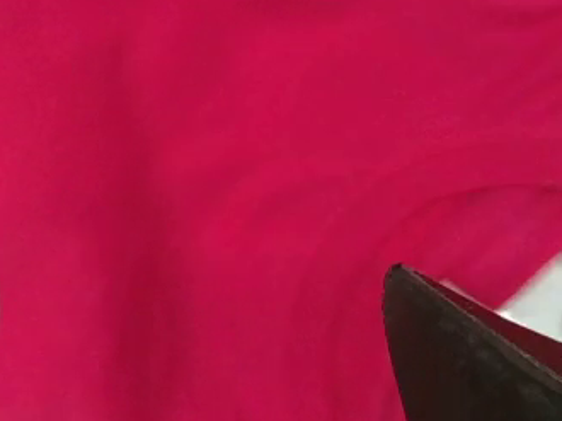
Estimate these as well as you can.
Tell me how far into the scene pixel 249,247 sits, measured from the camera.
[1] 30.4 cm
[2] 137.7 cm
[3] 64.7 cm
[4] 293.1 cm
1
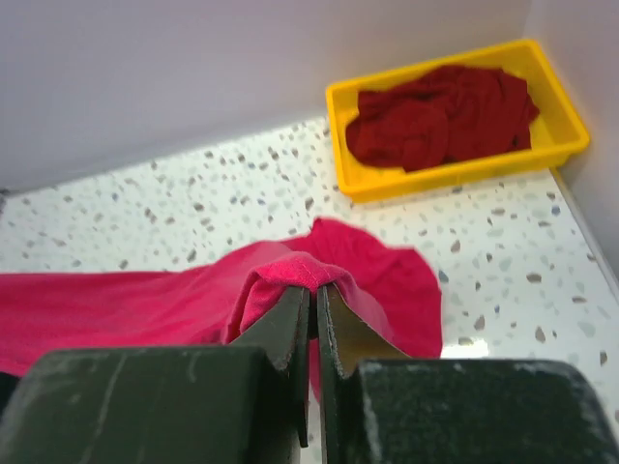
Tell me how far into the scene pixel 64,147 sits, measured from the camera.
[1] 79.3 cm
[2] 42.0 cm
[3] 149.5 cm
1
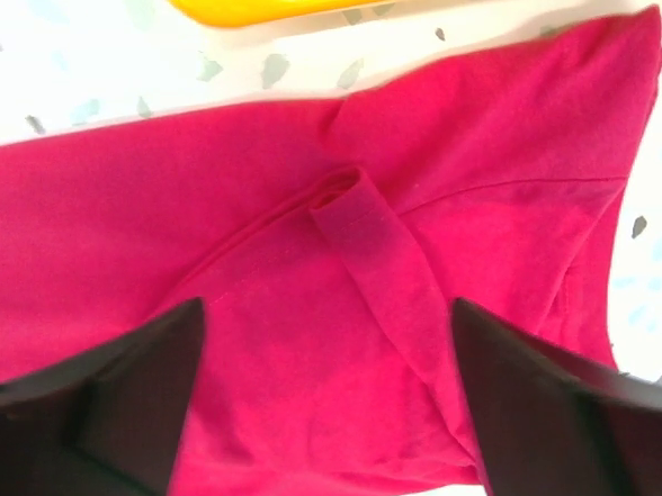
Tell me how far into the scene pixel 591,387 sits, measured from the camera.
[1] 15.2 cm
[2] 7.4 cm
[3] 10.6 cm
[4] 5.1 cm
2
